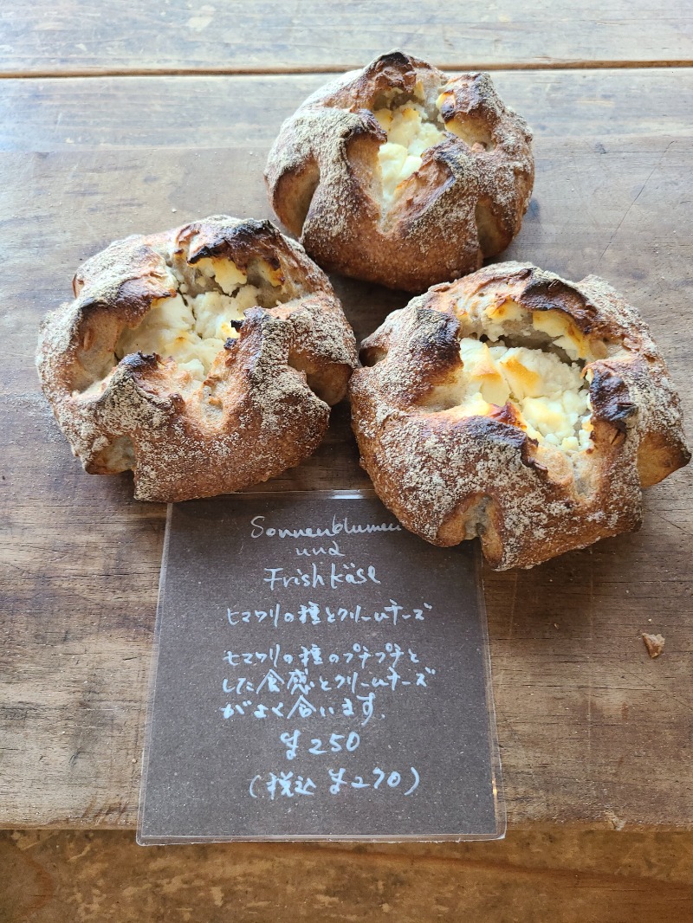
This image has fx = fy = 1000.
how far is it the transparent price card at <318, 680> to the melted cheese on bread at <193, 322> -> about 122 millimetres
The golden brown bread crust at <236, 384> — how wide is it in reality? -> about 98 millimetres
